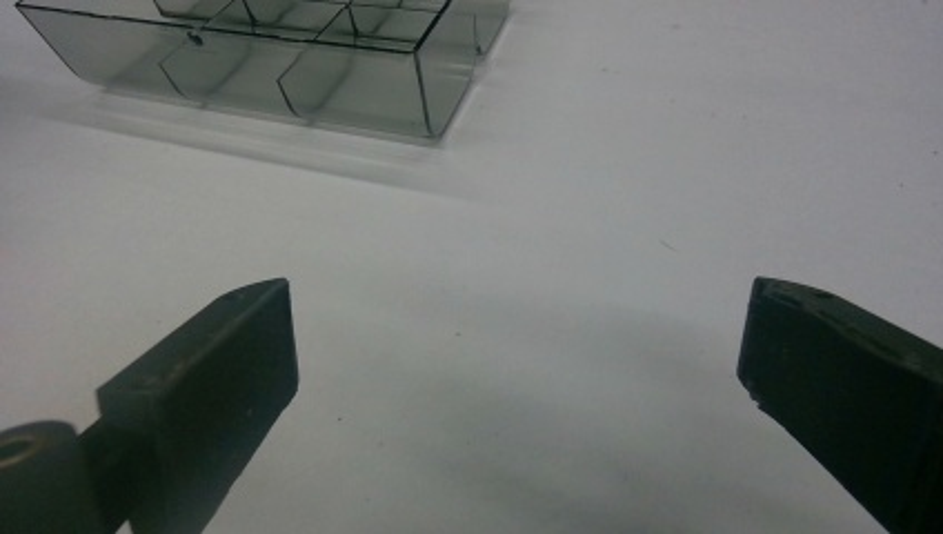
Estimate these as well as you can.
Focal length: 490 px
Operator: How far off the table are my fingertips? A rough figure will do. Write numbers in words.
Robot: Three centimetres
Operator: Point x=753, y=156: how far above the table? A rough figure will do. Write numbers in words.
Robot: Zero centimetres
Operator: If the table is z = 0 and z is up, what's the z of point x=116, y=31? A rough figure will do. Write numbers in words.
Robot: Four centimetres
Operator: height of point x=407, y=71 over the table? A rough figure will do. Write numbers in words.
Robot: Four centimetres
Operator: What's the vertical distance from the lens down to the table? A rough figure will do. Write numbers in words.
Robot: Thirteen centimetres
